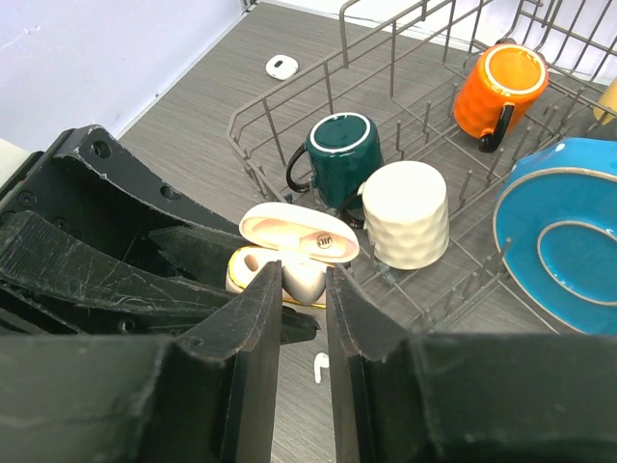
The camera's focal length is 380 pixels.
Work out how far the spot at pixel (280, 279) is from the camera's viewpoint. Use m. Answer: Approximately 0.143 m.
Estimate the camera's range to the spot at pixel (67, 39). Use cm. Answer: It's roughly 57.9 cm from the lens.
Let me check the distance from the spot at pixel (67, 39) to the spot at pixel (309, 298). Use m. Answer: Roughly 0.654 m.
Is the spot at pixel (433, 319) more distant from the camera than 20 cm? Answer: yes
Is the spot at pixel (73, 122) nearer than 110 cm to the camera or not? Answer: yes
